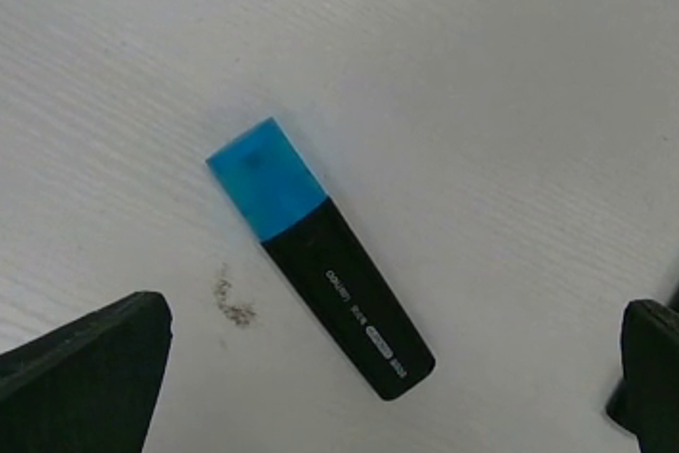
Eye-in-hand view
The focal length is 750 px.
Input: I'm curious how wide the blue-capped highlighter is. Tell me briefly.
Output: The blue-capped highlighter: about 25 mm.
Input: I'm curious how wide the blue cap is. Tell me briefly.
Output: The blue cap: about 26 mm.
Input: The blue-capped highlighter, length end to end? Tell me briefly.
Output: 104 mm, roughly.
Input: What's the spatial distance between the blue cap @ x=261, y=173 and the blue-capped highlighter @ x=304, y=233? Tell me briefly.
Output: It's about 23 mm.
